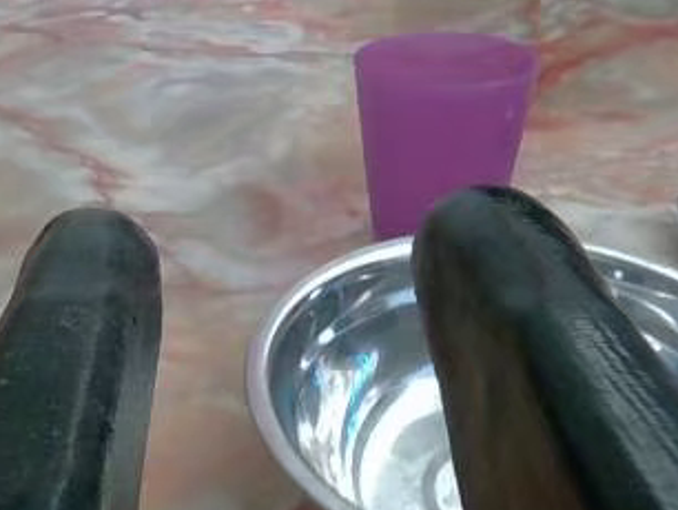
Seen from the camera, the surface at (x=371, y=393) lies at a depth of 28.1 centimeters.
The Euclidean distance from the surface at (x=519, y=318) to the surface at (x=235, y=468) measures 21.6 centimeters.
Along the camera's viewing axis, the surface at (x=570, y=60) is 62.4 centimeters out.
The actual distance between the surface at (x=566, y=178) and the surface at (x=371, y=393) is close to 22.1 centimeters.
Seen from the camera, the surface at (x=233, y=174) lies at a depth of 47.2 centimeters.
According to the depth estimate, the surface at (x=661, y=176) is 46.2 centimeters from the camera.
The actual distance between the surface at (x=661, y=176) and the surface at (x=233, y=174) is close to 21.3 centimeters.
